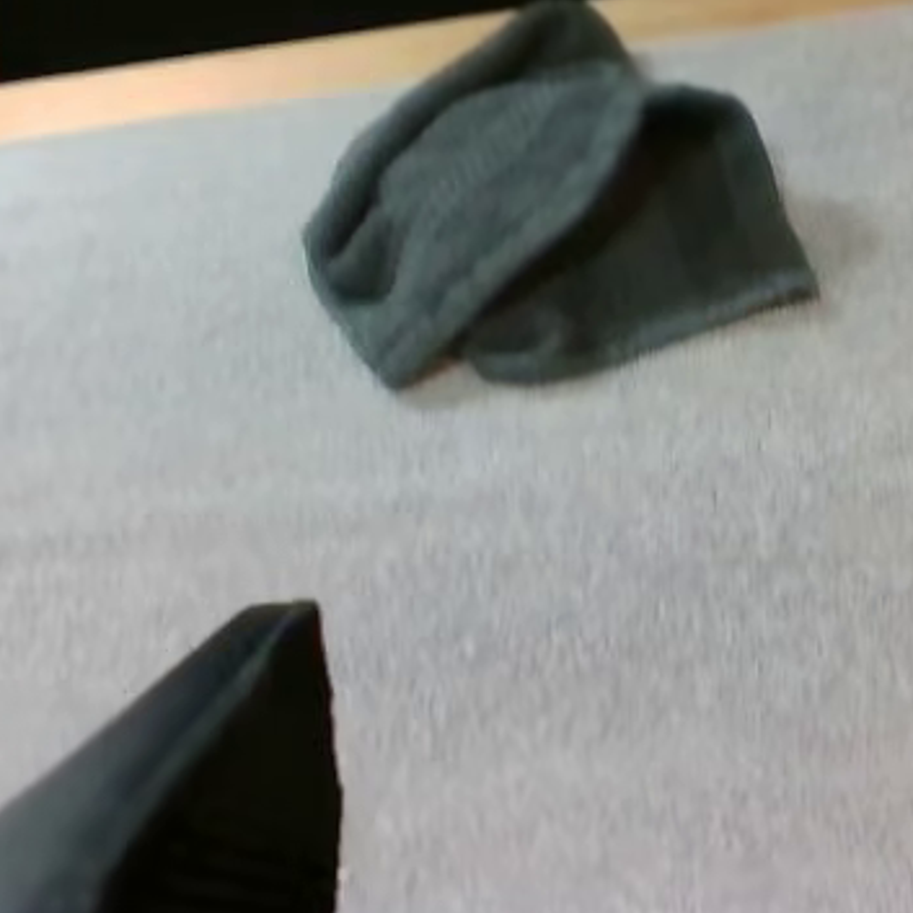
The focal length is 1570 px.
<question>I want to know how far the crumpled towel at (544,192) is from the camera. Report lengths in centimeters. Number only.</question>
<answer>55.9</answer>
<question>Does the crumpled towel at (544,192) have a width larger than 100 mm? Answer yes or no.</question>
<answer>Yes.</answer>
